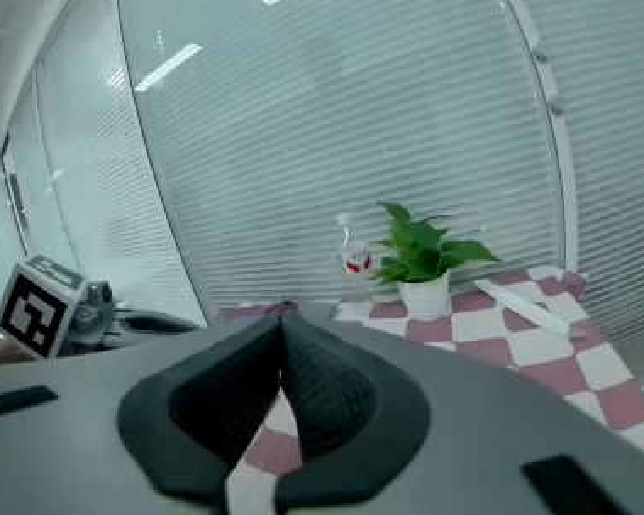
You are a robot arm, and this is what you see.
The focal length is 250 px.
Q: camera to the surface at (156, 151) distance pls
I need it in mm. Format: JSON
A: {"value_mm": 702}
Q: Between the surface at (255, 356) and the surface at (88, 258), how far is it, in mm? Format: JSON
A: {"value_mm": 1632}
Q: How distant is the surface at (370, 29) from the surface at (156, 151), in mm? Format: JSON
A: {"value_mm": 761}
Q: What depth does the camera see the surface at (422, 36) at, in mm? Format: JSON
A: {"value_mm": 400}
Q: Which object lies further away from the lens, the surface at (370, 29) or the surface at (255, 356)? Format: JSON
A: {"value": "surface at (370, 29)"}
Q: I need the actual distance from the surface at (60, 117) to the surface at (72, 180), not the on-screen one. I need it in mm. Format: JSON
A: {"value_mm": 372}
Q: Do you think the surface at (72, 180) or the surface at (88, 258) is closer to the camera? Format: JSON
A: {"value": "surface at (72, 180)"}
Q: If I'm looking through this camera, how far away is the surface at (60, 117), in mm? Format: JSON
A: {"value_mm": 803}
